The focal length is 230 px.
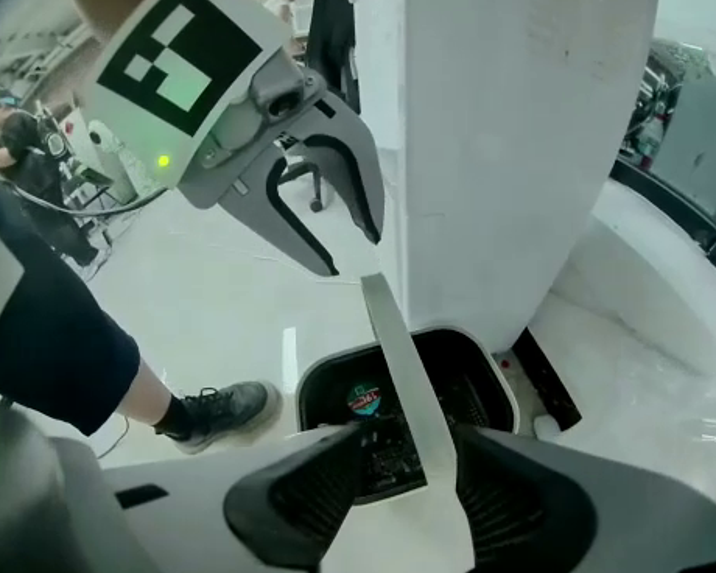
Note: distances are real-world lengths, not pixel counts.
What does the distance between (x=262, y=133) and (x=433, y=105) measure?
125 mm

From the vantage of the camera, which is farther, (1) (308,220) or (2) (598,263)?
(1) (308,220)

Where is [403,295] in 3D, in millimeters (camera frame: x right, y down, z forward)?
(62, 11, 313)

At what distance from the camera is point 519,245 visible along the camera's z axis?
0.258 m

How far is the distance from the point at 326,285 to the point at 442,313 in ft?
1.509

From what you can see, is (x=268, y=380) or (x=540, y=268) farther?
(x=268, y=380)

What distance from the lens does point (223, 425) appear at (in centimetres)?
43.7

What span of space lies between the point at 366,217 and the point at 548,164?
202mm

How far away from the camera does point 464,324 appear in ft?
1.231

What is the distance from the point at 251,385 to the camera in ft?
1.621

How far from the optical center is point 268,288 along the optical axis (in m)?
0.770

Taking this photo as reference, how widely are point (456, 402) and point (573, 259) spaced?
30.7 cm

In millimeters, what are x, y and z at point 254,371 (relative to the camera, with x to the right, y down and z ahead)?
(-269, 209, 570)

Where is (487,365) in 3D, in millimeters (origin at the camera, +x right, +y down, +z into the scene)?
(178, 109, 280)

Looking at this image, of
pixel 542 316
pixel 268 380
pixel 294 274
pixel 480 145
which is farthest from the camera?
pixel 294 274

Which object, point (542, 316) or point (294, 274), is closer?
point (542, 316)

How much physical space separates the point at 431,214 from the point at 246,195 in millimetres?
164

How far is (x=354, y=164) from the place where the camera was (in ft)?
0.524

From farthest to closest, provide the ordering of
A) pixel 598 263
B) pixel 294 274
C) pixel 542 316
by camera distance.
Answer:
pixel 294 274, pixel 542 316, pixel 598 263

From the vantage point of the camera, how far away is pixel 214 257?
960 mm

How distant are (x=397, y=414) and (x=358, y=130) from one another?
35.5cm

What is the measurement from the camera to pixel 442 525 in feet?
0.922

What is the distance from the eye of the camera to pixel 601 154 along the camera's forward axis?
6.61 inches
